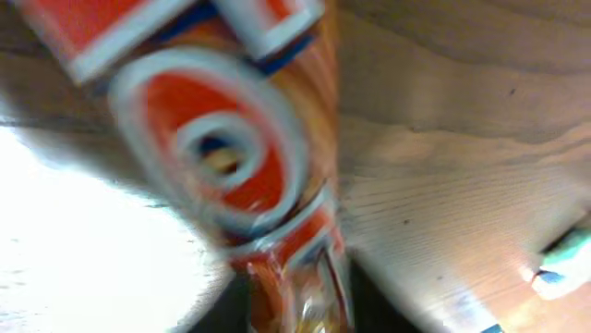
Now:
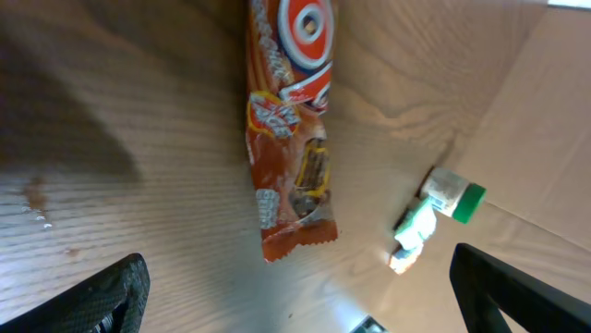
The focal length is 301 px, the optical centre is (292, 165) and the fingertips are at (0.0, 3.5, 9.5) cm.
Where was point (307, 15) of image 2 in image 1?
[201, 138]
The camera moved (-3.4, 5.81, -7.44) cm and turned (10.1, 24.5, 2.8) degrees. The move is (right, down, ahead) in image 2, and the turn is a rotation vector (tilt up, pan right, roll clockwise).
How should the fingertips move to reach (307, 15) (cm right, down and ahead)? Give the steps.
In image 1: (201, 138)
Lens distortion: small
Without the rotation = (201, 138) rotated by (-10.1, -24.5, -2.8) degrees = (27, 202)
Shift in x = 27 - 307 = -280 px
Pixels from centre = 27 - 292 = -265 px
Depth = (focal length * move right - pixels from centre * move ahead) / shift = (301 * (-3.4) - (-265) * (-7.44)) / (-280) = (-1023.4 - 1971.6) / (-280) = -2995 / (-280) = 10.7 cm
Right of the camera = (x - centre x) * depth / focal length = (307 - 292) * 10.7 / 301 = 0.5 cm
Down from the camera = (y - centre y) * depth / focal length = (15 - 165) * 10.7 / 301 = -5.3 cm
From the fingertips = (right, down, depth) - fingertips = (0.5, -5.3, 10.7) - (0.0, 3.5, 9.5) = (0.5, -8.8, 1.2) cm
Between the fingers? no
